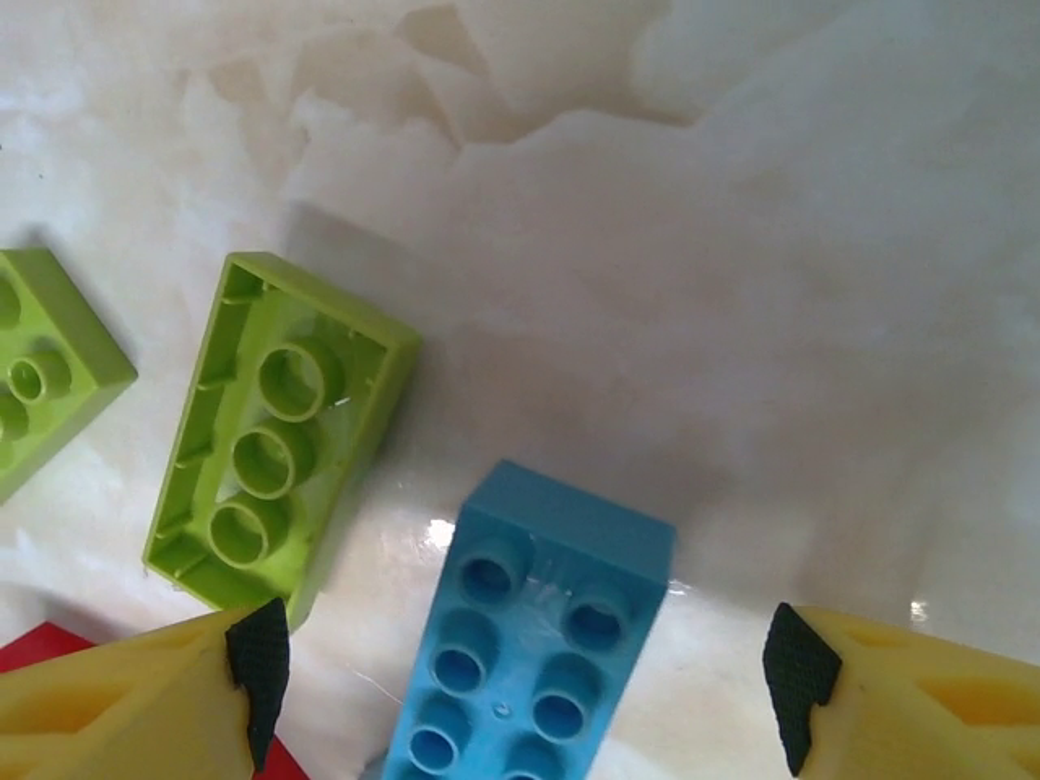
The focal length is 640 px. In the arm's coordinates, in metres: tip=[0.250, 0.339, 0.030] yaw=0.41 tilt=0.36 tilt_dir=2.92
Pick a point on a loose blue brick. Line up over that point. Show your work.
Loose blue brick: pixel (537, 634)
Spot straight below the gripper: (528, 630)
Error right in the image ≈ 0.002 m
Error up in the image ≈ -0.001 m
Image right, in the arm's axes = (cos(yaw), sin(yaw)) = (cos(0.41), sin(0.41)) = (0.917, 0.399)
Image up, in the arm's axes = (-sin(yaw), cos(yaw)) = (-0.399, 0.917)
Move = error right * image right + error up * image up = 0.002 * (0.917, 0.399) + (-0.001) * (-0.399, 0.917) = (0.002, 0.000) m
New position = tip + move = (0.250, 0.339) + (0.002, 0.000) = (0.252, 0.339) m
Distance to move = sqrt(0.002^2 + 0.000^2) = 0.002 m
Already lined up (within 0.02 m)? 0.002 < 0.02, so yes
